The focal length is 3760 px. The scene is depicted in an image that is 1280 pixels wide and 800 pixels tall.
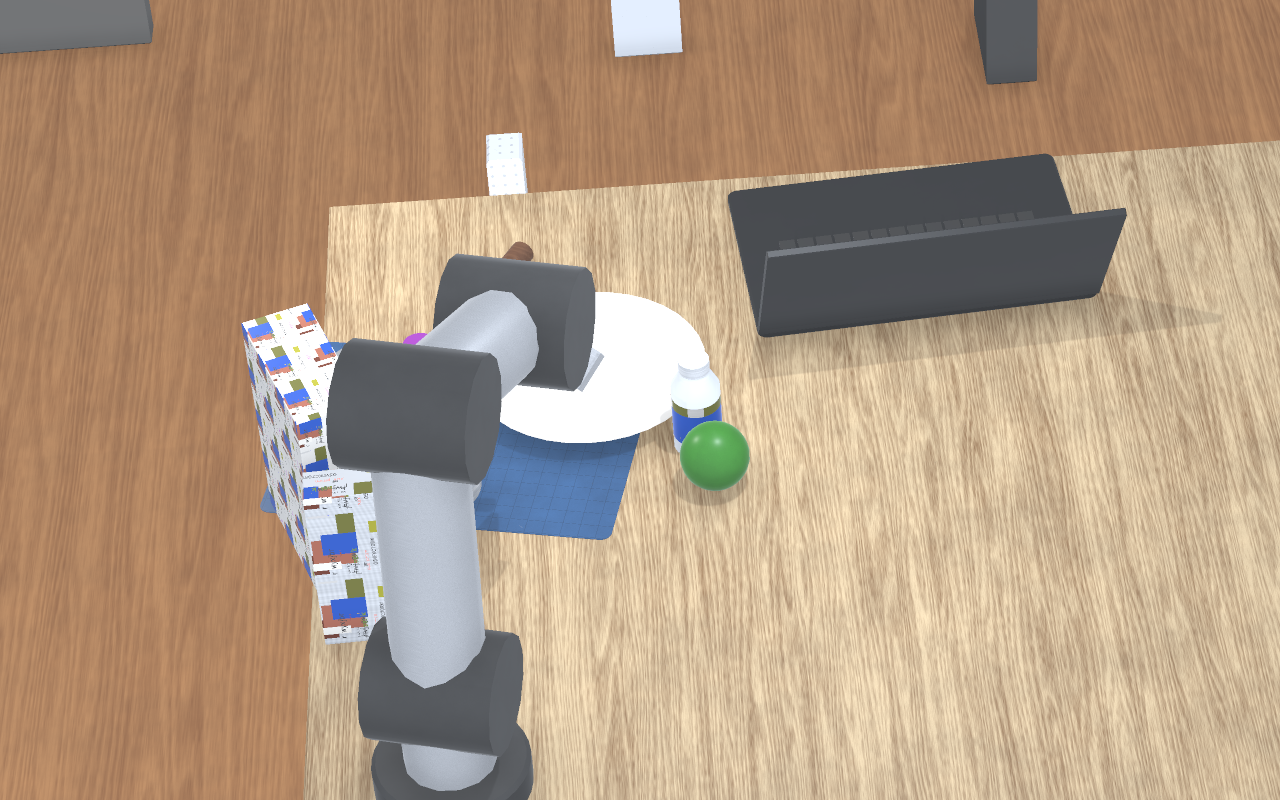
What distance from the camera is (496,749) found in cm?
320.3

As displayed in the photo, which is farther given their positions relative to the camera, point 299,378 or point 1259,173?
point 1259,173

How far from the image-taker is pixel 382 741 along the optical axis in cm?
330.3

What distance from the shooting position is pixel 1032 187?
12.770 ft

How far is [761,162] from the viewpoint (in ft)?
17.70

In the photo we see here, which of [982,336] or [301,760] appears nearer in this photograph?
[982,336]

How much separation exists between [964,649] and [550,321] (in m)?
0.52

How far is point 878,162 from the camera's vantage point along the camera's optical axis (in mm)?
5380

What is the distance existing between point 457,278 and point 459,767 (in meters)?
0.42

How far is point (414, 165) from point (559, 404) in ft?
5.93

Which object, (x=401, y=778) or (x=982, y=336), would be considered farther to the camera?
(x=982, y=336)

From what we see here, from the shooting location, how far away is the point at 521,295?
3.20m

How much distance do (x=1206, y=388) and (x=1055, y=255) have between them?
19.7cm

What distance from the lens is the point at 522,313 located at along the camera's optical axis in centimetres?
318.1

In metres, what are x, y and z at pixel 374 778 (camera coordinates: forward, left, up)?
(3.273, 0.231, -0.330)

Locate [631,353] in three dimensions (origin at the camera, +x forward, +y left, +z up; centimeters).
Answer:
(373.8, 0.8, 4.6)

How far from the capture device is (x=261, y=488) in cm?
492.1
